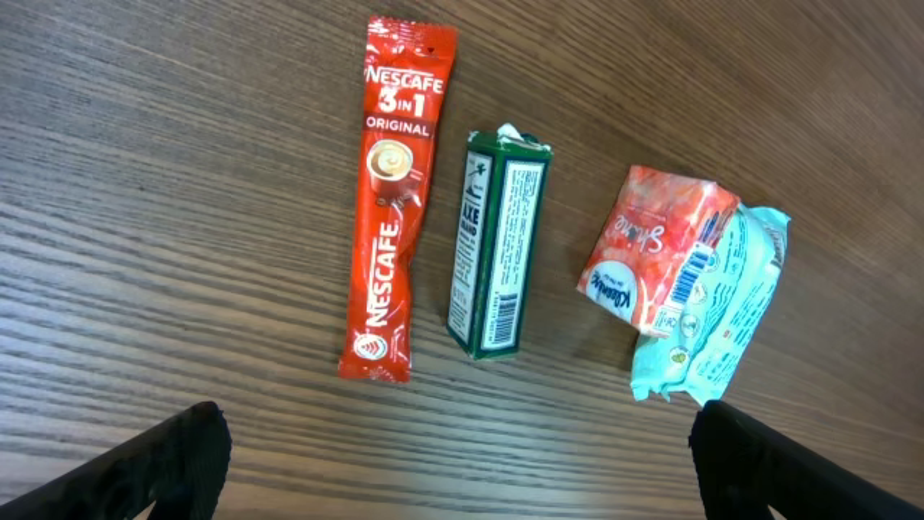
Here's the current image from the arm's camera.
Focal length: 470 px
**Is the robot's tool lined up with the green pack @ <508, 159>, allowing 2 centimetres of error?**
no

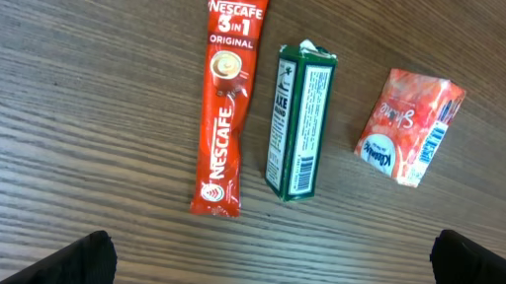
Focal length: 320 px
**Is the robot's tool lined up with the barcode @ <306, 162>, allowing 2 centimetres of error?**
no

